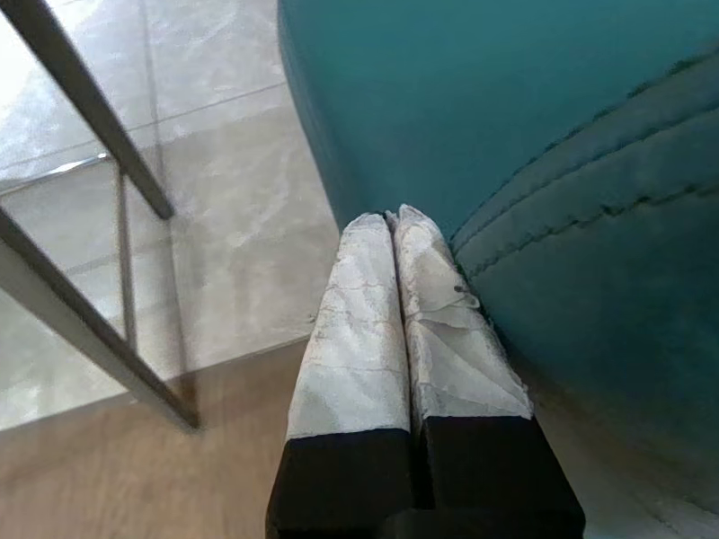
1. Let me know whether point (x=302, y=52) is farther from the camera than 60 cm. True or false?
False
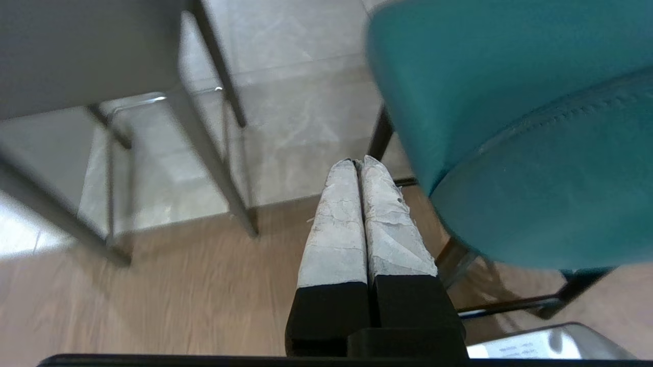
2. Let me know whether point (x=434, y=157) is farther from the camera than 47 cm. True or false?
False
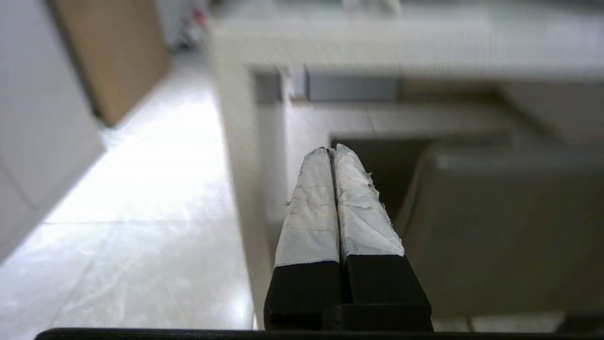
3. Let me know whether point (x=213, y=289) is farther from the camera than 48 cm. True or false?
True
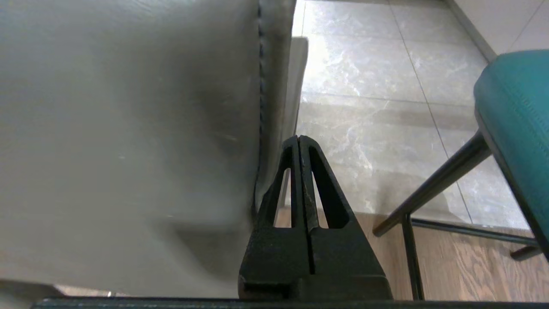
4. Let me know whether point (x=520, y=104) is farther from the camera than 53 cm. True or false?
False
